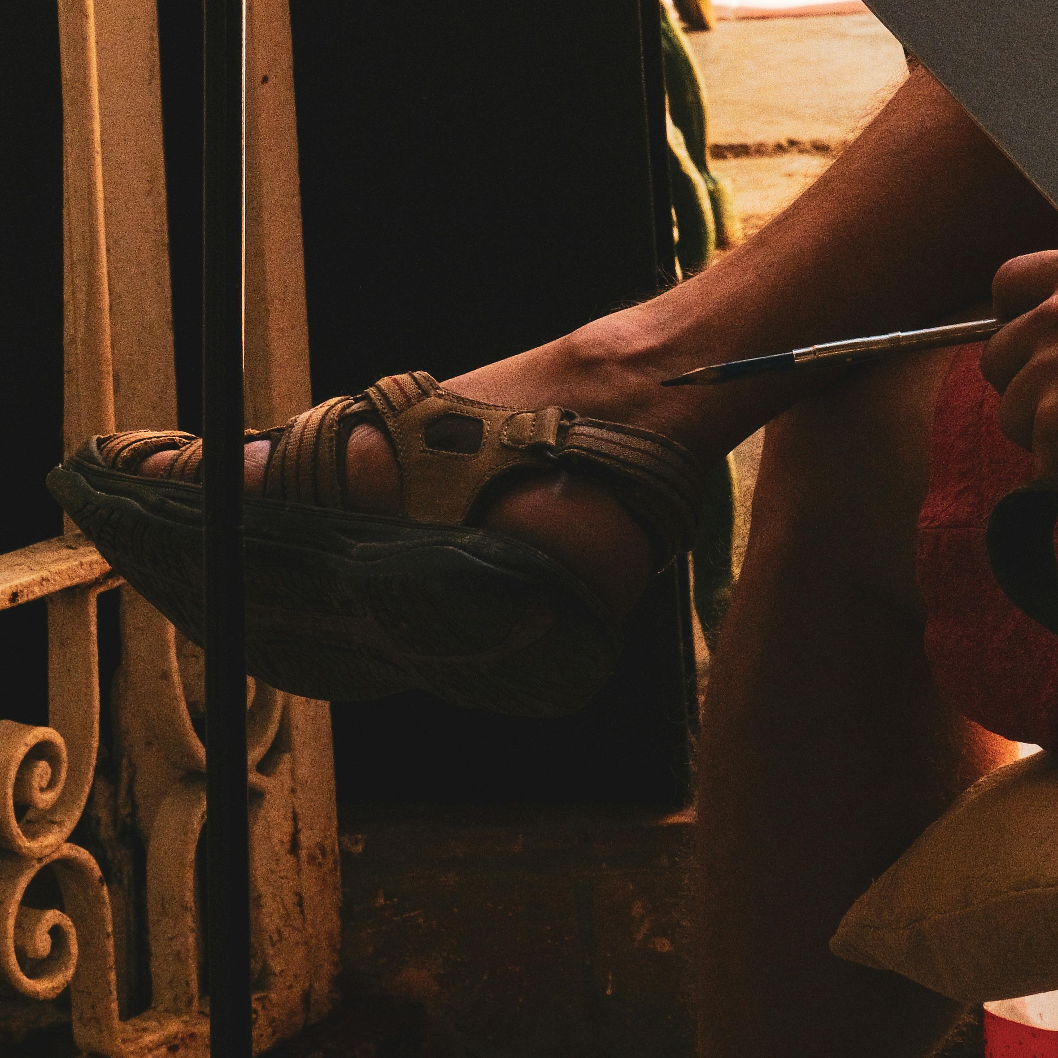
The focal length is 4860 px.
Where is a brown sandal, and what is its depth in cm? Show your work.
Position in the image: (393, 559)
Endpoints: (74, 520), (683, 548)
Size in pixels = sqrt((683 - 74)**2 + (548 - 520)**2) = 610 px
True size ~ 27.0 cm
Depth = focal length * true size / size in pixels = 4860 * 27.0 / 610 = 215.1 cm
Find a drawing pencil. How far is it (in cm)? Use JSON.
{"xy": [896, 344], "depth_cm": 198.3}
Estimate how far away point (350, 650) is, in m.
2.132
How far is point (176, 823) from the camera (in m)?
2.478
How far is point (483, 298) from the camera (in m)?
2.619
